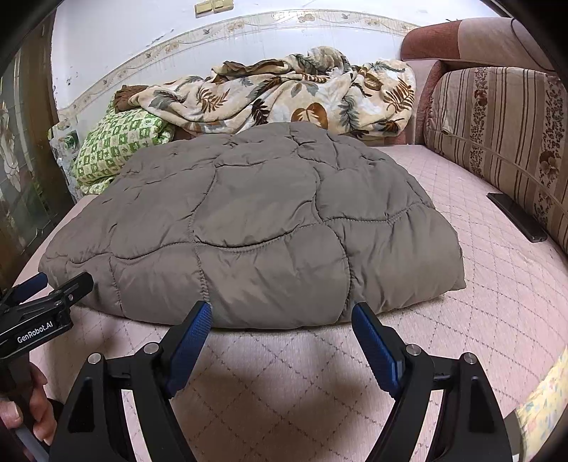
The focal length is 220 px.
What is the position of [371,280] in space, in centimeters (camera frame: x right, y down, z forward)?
(5.8, 2.3, 13.1)

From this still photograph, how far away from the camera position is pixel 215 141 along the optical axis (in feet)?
0.989

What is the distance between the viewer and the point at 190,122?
1.769 ft

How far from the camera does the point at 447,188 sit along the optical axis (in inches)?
12.90

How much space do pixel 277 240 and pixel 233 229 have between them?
32 millimetres

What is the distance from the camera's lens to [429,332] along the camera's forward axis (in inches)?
5.54

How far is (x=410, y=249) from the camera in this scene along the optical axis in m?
0.130

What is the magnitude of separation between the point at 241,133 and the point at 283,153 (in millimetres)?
143

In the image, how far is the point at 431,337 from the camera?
13.7 cm

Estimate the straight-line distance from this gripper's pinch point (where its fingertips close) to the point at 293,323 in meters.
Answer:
0.026

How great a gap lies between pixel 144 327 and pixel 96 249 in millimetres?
93

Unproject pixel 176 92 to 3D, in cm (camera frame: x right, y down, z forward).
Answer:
(-37.3, -54.4, 57.3)

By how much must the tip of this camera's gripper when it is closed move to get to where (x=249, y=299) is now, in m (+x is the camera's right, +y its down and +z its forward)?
(-0.021, -0.001, 0.009)

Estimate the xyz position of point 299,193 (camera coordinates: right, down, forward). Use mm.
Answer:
(15, -41, 170)

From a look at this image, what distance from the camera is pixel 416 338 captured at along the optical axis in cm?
14.0

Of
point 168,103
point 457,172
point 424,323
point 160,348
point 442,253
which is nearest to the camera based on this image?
point 160,348

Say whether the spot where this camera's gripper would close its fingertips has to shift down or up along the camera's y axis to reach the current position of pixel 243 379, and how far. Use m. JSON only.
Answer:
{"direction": "down", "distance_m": 0.063}

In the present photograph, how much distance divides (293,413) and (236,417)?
0.040 m

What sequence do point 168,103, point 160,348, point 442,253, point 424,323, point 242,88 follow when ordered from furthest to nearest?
point 242,88 → point 168,103 → point 424,323 → point 442,253 → point 160,348

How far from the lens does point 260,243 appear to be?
0.482ft

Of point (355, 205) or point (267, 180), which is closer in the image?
point (355, 205)

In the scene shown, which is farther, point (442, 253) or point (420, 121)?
point (420, 121)

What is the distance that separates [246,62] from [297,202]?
901mm

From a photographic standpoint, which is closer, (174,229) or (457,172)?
(174,229)

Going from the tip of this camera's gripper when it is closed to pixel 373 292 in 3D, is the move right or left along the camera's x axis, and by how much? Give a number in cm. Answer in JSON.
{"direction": "right", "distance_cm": 6.0}

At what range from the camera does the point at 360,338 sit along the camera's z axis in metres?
0.096
